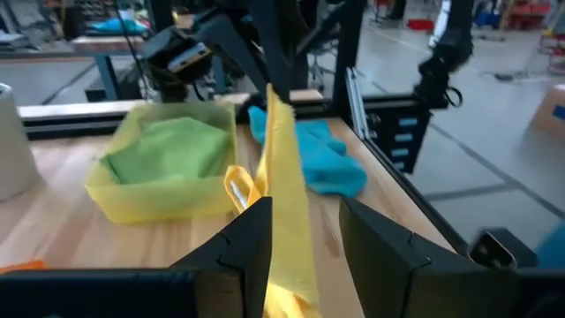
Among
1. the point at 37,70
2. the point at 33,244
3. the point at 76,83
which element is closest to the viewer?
the point at 33,244

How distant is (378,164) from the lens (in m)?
0.502

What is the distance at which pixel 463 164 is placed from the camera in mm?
1955

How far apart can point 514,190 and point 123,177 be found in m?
2.106

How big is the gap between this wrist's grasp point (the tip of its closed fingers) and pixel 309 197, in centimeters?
32.1

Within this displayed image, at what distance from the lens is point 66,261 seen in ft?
1.070

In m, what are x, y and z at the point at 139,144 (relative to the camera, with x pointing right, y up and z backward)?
(-0.233, 0.027, -0.456)

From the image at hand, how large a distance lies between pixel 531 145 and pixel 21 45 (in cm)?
645.6

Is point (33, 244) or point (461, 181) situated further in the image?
point (461, 181)

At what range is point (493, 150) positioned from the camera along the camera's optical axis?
83.56 inches

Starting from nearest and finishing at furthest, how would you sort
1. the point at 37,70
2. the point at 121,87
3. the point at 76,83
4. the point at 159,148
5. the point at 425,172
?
the point at 159,148 < the point at 121,87 < the point at 425,172 < the point at 76,83 < the point at 37,70

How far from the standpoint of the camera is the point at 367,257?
0.080 metres

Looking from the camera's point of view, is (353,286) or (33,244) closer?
(353,286)

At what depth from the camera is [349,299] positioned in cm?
29.4

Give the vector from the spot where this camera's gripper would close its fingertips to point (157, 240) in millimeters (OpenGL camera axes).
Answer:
(-168, -79, -244)

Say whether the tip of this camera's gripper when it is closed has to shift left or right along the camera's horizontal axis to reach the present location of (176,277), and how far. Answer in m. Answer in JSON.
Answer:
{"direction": "left", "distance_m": 0.023}

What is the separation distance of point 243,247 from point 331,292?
26.8cm

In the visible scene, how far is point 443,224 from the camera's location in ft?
1.248

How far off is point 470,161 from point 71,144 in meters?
2.258

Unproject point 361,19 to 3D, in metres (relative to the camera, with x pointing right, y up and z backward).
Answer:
(0.150, 0.275, -0.552)

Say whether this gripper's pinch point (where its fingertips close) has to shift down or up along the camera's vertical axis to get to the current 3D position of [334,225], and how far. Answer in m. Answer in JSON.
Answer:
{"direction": "down", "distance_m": 0.066}

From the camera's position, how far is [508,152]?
2.100 m

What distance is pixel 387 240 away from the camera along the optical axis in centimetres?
7.0

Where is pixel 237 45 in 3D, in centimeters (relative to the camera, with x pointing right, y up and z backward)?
(-3.7, 9.3, -22.9)

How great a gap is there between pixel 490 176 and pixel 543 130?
105.1 centimetres

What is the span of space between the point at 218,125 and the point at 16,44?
5612mm

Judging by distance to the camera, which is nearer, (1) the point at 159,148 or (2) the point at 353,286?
(2) the point at 353,286
